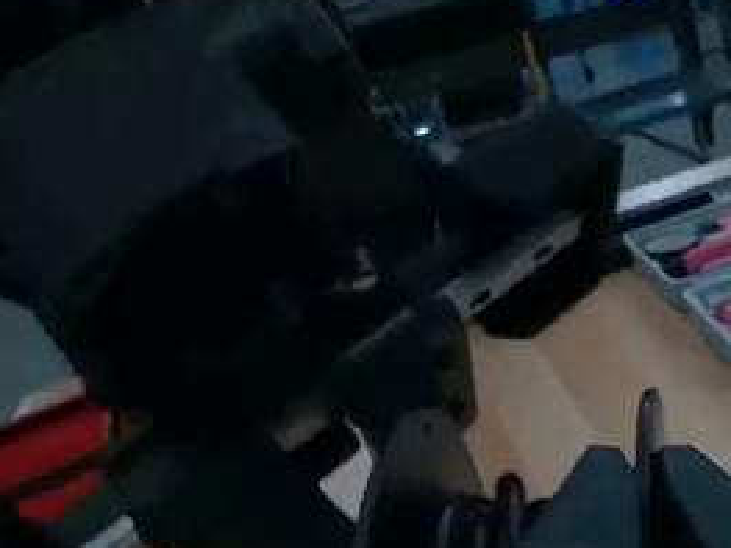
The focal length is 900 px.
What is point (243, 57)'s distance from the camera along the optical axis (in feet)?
0.550

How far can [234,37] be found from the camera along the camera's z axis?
0.550 feet

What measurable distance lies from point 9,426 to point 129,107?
543mm

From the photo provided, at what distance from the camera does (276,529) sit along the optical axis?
18.0 centimetres

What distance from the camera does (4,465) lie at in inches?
24.50

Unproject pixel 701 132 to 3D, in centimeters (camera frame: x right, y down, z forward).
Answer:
(113.2, -48.6, 295.3)

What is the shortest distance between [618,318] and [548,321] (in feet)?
1.216

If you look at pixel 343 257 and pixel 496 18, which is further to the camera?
pixel 496 18

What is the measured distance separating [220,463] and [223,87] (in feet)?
0.232

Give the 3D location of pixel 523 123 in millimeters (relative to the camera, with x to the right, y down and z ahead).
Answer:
(37, -35, 213)

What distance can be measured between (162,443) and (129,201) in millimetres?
54

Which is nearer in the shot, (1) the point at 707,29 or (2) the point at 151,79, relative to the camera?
(2) the point at 151,79

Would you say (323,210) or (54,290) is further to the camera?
(323,210)

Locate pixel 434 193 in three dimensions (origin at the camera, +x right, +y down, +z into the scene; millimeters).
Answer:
(16, -18, 205)

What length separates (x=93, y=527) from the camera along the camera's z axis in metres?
0.198

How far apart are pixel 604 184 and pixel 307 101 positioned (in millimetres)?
76

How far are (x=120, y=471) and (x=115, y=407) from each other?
0.014 metres

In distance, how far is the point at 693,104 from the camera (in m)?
2.764

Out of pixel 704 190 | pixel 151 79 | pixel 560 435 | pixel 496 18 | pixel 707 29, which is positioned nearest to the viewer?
pixel 151 79

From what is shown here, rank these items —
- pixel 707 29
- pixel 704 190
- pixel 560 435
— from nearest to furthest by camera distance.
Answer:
pixel 560 435, pixel 704 190, pixel 707 29

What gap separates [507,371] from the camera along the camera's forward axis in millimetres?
579

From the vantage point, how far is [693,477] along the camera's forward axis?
8.8 cm

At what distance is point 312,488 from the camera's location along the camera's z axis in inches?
7.31
